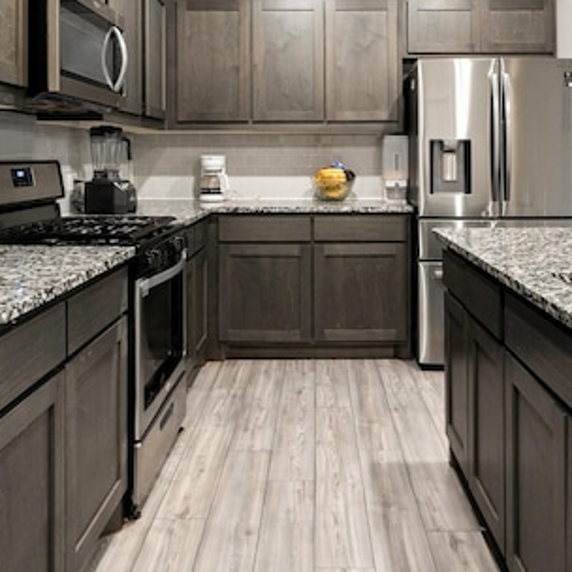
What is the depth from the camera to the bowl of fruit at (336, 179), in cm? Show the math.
Opposite edges: (312, 178), (355, 178)
Actual span parallel to the image plane ≈ 27.7 cm
Span in pixels = 355 − 312 = 43 px
Focal length ≈ 630 px
Distance from the camera = focal length × actual span / span in pixels = 630 × 27.7 / 43 = 405.8 cm
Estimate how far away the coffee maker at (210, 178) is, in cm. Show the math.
Opposite edges: (212, 154), (212, 202)
Actual span parallel to the image plane ≈ 31.0 cm
Span in pixels = 202 − 154 = 48 px
Distance from the camera = focal length × actual span / span in pixels = 630 × 31.0 / 48 = 406.9 cm
